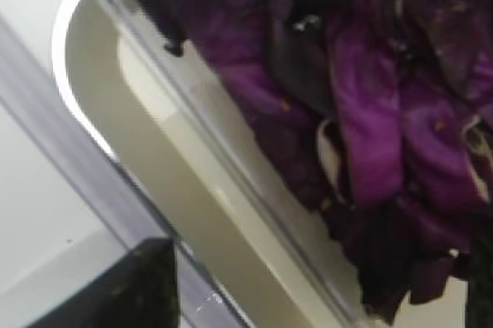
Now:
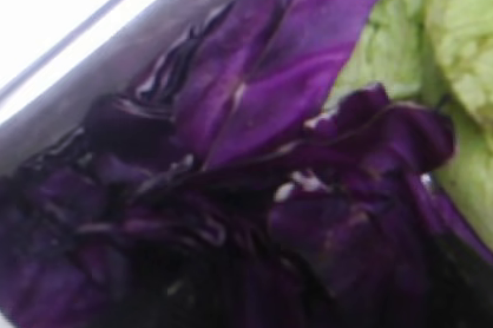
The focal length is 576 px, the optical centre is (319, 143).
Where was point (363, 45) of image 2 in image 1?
out of view
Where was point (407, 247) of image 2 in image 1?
[488, 38]
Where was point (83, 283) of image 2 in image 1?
[253, 39]
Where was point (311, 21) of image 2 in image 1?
out of view
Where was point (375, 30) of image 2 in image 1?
out of view
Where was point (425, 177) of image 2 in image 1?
out of view
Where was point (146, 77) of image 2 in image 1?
out of view
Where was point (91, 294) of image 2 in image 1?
[259, 47]
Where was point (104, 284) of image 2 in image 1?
[269, 41]
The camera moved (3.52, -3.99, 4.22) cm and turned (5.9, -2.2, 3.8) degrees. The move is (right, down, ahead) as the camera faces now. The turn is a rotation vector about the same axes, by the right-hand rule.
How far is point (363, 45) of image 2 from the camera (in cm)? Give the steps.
In image 1: out of view, so can't triangulate
Estimated depth ≈ 12.5 cm
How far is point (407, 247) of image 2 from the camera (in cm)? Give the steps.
In image 1: (488, 38)
Lens distortion: small
Corrected for the turn = (488, 38) rotated by (-5.9, 2.2, -3.8) degrees = (504, 86)
Parallax in y = 86 − 247 = -161 px
Pixels from centre = 86 − 143 = -57 px
Depth = (focal length × move down − pixels from centre × move ahead) ÷ parallax = (576 × (-3.99) − (-57) × 4.22) ÷ (-161) = (-2298.24 − (-240.54)) ÷ (-161) = -2057.7 ÷ (-161) = 12.8 cm
